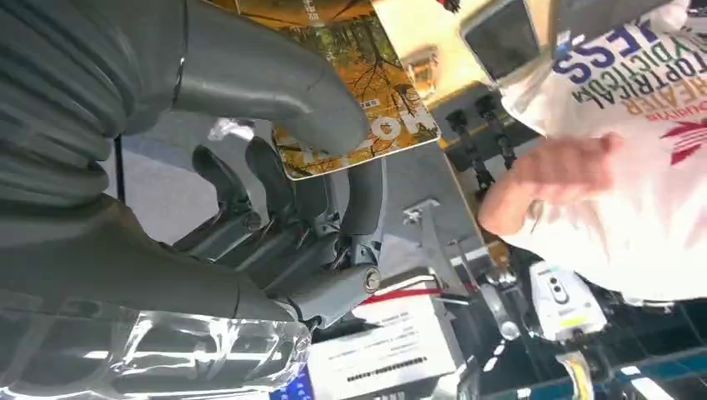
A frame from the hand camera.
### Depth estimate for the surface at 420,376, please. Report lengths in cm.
551 centimeters

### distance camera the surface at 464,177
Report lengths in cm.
270 centimeters

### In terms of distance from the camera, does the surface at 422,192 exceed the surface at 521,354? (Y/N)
N

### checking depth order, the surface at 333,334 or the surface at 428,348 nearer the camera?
the surface at 333,334

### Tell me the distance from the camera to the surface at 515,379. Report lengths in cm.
549 centimeters

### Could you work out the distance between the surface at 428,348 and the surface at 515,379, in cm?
139 centimeters

